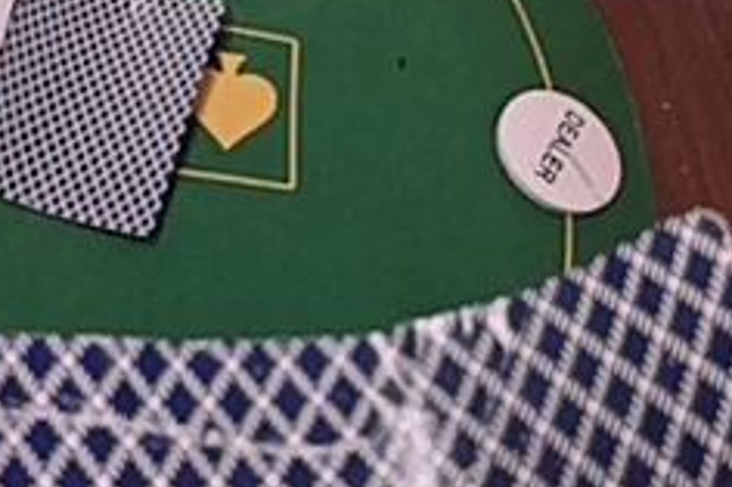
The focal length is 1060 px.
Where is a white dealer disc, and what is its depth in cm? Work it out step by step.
Position in the image: (553, 144)
Edges: (510, 103), (606, 200)
Size in pixels = √((606 - 510)² + (200 - 103)²) = 136 px
Real size ≈ 4.6 cm
Depth = focal length · real size / size in pixels = 1060 · 4.6 / 136 = 35.9 cm
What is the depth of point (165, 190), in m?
0.29
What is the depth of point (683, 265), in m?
0.07
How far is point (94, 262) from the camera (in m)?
0.27
